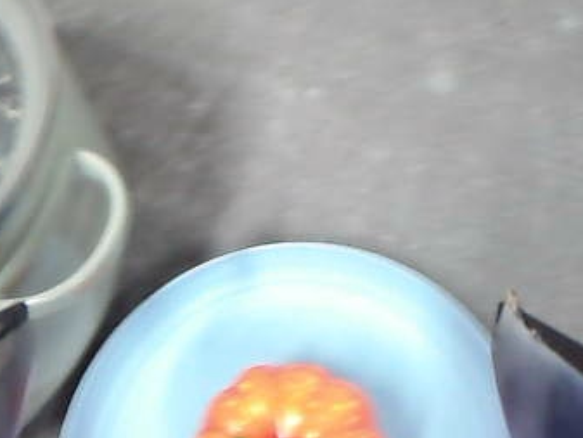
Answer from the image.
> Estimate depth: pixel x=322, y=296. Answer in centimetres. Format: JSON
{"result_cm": 38.6}
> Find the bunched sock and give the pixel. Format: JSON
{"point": null}
